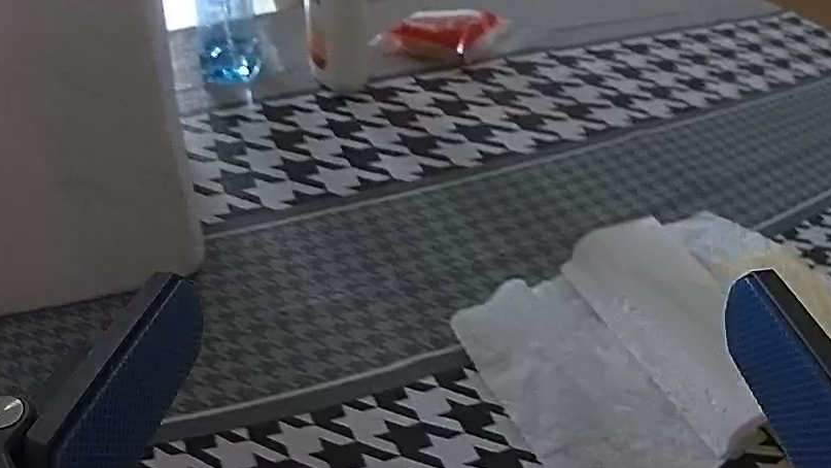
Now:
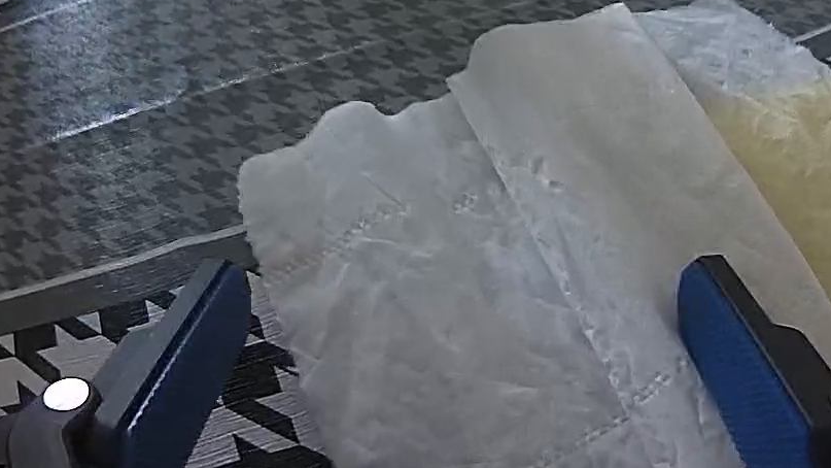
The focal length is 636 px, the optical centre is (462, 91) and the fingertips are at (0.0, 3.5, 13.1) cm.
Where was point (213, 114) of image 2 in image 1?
[419, 290]
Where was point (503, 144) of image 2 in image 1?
[599, 295]
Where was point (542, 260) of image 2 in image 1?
[626, 350]
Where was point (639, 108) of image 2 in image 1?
[673, 267]
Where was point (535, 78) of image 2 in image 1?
[613, 256]
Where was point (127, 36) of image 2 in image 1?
[342, 243]
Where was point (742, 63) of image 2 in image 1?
[721, 245]
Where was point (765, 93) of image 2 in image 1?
[735, 259]
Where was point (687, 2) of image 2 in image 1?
[686, 216]
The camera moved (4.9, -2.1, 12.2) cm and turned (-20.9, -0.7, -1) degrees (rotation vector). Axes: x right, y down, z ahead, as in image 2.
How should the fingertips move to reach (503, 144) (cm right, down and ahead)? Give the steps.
In image 1: (599, 295)
Lens distortion: too large to triangulate
Depth by eye ≈ 14.0 cm
Right of the camera = (x − centre x) × depth ÷ focal length = (503 − 462) × 14.0 ÷ 636 = 0.9 cm
Down from the camera = (y − centre y) × depth ÷ focal length = (144 − 91) × 14.0 ÷ 636 = 1.2 cm
Offset = (right, down, depth) − fingertips = (0.9, 1.2, 14.0) − (0.0, 3.5, 13.1) = (0.9, -2.3, 0.9) cm
Would the fingertips close on that exact spot? no
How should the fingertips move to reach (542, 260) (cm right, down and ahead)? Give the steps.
In image 1: (626, 350)
Lens distortion: too large to triangulate
Depth by eye ≈ 12.3 cm
Right of the camera = (x − centre x) × depth ÷ focal length = (542 − 462) × 12.3 ÷ 636 = 1.5 cm
Down from the camera = (y − centre y) × depth ÷ focal length = (260 − 91) × 12.3 ÷ 636 = 3.3 cm
Offset = (right, down, depth) − fingertips = (1.5, 3.3, 12.3) − (0.0, 3.5, 13.1) = (1.5, -0.2, -0.8) cm
Would the fingertips close on that exact spot? yes
